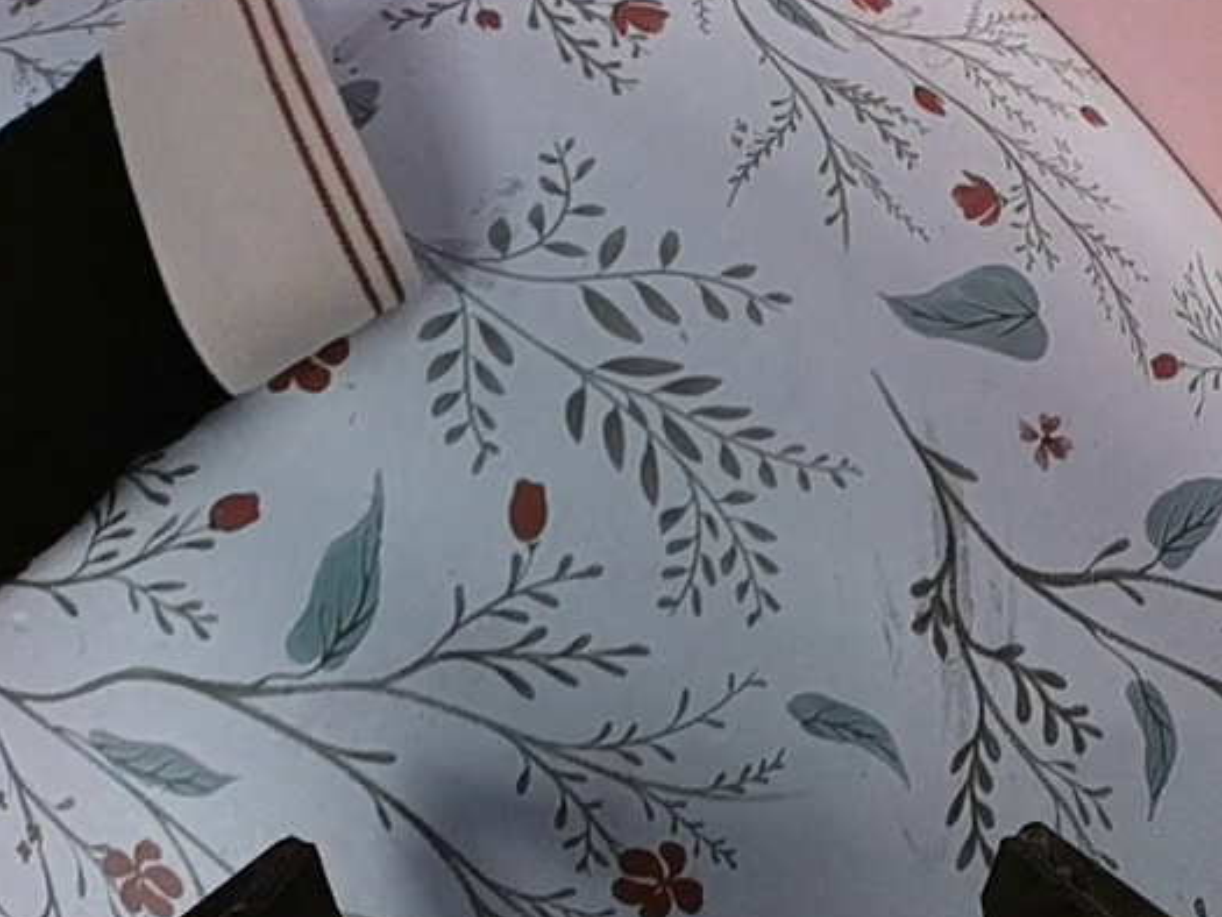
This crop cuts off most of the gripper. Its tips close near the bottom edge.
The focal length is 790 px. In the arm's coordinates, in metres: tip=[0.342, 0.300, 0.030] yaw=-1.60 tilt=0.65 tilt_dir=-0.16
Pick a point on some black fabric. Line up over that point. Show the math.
Black fabric: at (54, 368)
Going straight down, the gripper lands at: (647, 845)
Error right in the image: about -0.099 m
Error up in the image: about 0.074 m
Image right, in the arm's axes = (cos(yaw), sin(yaw)) = (cos(-1.60), sin(-1.60)) = (-0.029, -1.000)
Image up, in the arm's axes = (-sin(yaw), cos(yaw)) = (1.000, -0.029)
Move = error right * image right + error up * image up = -0.099 * (-0.029, -1.000) + 0.074 * (1.000, -0.029) = (0.077, 0.097) m
Target = tip + move = (0.342, 0.300) + (0.077, 0.097) = (0.419, 0.397) m
Length of the move = sqrt(0.077^2 + 0.097^2) = 0.124 m
Lined up before the move (within 0.02 m)? 0.124 >= 0.02, so no
